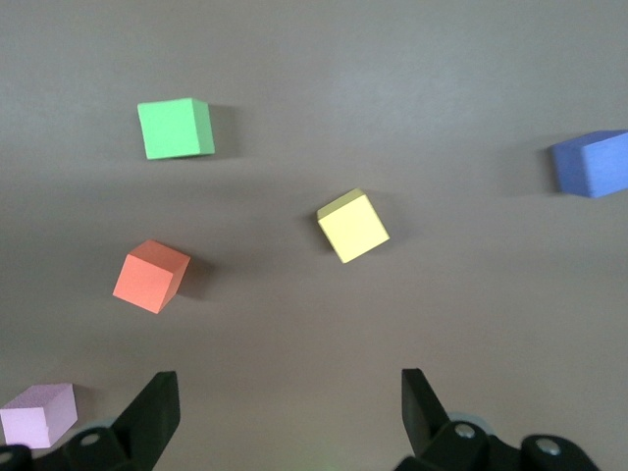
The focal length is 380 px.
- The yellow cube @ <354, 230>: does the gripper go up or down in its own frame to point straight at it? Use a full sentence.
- For pointing at the yellow cube @ <354, 230>, the required vertical shift in the tool frame is up.
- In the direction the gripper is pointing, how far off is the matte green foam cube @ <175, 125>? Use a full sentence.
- In the gripper's forward direction, the gap from the tips to the matte green foam cube @ <175, 125> measures 26.3 cm.
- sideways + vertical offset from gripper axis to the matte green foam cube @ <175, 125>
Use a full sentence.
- The sideways and vertical offset from the gripper's axis to the matte green foam cube @ <175, 125> is 13.8 cm left and 15.1 cm up.
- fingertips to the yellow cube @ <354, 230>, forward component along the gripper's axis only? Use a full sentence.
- Counting only the direction the gripper points, the yellow cube @ <354, 230> is ahead of the jaw tips by 27.4 cm.
